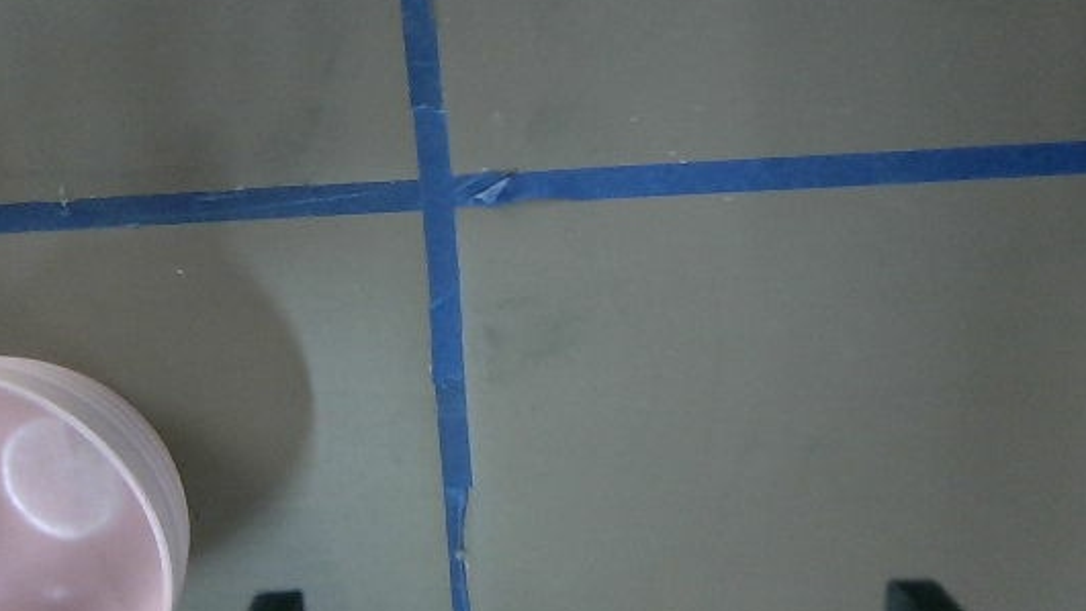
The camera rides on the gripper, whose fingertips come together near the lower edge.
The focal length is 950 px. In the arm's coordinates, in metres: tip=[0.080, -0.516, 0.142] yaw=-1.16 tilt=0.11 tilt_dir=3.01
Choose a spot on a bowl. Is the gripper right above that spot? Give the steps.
Bowl: at (27, 509)
Where the gripper would land: (585, 357)
Error right in the picture ≈ -0.195 m
Error up in the picture ≈ -0.055 m
Picture right, in the arm's axes = (cos(yaw), sin(yaw)) = (cos(-1.16), sin(-1.16)) = (0.399, -0.917)
Picture up, in the arm's axes = (-sin(yaw), cos(yaw)) = (0.917, 0.399)
Move = error right * picture right + error up * picture up = -0.195 * (0.399, -0.917) + (-0.055) * (0.917, 0.399) = (-0.128, 0.157) m
New position = tip + move = (0.080, -0.516) + (-0.128, 0.157) = (-0.048, -0.359) m
Length of the move = sqrt((-0.128)^2 + 0.157^2) = 0.203 m
Lined up (within 0.02 m)? 0.203 >= 0.02, so no
